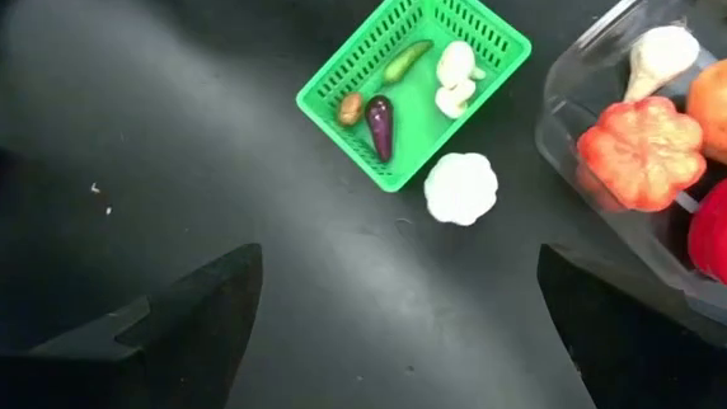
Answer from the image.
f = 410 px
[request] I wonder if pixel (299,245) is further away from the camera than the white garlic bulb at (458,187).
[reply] yes
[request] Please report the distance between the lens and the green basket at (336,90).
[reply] 35.5 centimeters
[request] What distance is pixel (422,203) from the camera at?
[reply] 36.3 centimeters
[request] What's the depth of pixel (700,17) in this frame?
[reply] 32.4 centimeters
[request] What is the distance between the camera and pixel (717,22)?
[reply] 32.1 centimeters
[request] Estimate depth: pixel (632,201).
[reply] 27.8 centimeters
